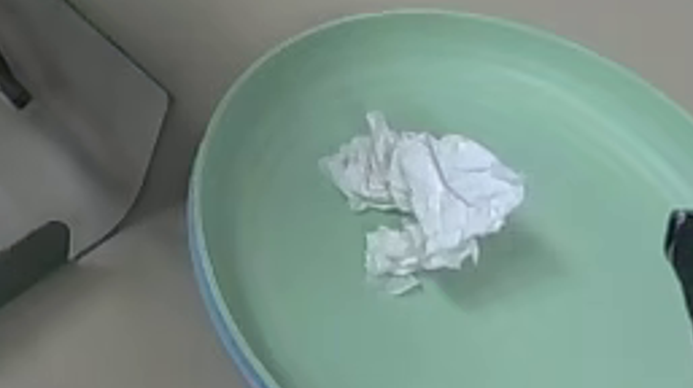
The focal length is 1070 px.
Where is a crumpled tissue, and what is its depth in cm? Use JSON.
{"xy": [427, 192], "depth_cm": 31.6}
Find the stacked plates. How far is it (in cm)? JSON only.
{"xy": [559, 386], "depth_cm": 31.0}
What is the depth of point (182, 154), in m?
0.350
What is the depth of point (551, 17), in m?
0.436
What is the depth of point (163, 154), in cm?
34.8
